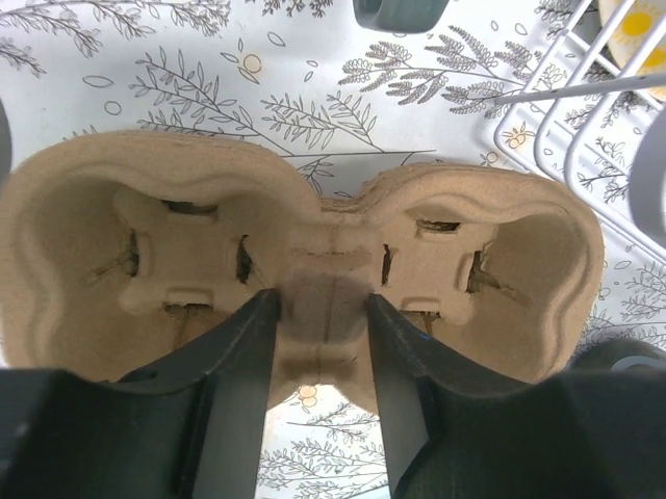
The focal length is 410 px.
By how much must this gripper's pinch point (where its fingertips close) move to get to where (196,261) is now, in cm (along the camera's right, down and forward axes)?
(-5.4, -1.4, 2.6)

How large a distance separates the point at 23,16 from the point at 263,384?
0.169m

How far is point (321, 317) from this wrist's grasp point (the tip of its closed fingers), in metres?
0.006

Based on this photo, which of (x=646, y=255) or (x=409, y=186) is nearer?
(x=409, y=186)

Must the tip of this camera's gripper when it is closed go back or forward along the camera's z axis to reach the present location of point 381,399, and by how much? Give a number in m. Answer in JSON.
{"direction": "back", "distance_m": 0.039}

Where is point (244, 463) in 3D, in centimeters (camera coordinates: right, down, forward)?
(-1.8, 4.6, 9.0)

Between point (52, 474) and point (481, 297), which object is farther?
point (481, 297)

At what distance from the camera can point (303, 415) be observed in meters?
0.246

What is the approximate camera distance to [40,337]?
135mm

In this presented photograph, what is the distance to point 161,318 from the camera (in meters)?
0.182

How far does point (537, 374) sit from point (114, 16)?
228mm

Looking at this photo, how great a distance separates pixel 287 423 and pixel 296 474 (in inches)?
1.70

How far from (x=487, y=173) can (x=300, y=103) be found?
88 mm

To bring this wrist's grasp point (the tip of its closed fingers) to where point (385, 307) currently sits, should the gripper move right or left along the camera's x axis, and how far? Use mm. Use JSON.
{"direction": "right", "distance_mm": 20}

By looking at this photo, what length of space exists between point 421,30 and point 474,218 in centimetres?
7.1

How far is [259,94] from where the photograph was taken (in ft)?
0.588

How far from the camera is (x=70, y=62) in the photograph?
0.165 m

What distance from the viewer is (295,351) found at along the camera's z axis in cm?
15.7

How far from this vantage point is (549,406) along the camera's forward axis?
0.035 metres

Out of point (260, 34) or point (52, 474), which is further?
point (260, 34)

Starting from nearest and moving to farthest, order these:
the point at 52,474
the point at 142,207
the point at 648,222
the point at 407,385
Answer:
the point at 52,474 → the point at 407,385 → the point at 648,222 → the point at 142,207

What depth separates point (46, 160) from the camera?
0.395ft

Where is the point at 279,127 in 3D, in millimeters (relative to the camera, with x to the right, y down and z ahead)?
(-21, -57, 185)

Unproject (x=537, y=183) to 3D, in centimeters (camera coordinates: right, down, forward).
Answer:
(7.6, -2.5, 14.4)

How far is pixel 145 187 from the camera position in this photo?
0.130m

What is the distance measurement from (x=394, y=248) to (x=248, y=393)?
0.111m

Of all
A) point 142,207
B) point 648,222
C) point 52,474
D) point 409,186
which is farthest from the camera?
point 142,207
